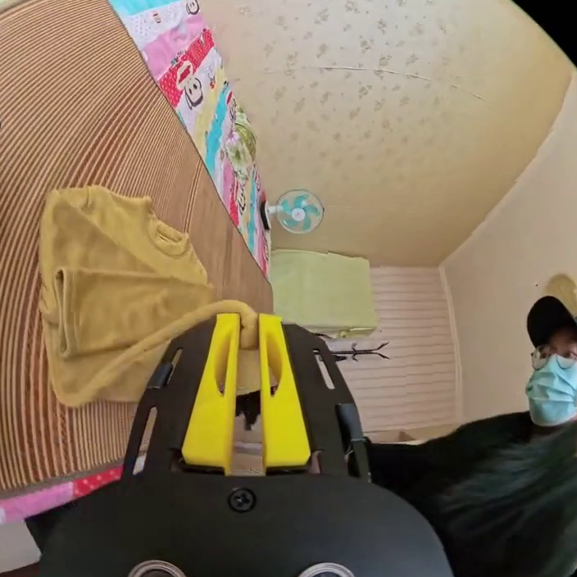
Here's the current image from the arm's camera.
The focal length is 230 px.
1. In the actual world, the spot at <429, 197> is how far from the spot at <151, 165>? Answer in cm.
around 220.4 cm
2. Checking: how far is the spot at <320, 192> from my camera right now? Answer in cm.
around 183.4 cm
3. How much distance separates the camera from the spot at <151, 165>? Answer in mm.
around 412 mm
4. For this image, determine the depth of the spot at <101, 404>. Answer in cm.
around 24.2 cm
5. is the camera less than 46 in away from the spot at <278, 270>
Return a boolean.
false
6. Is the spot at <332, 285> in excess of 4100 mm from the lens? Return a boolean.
false
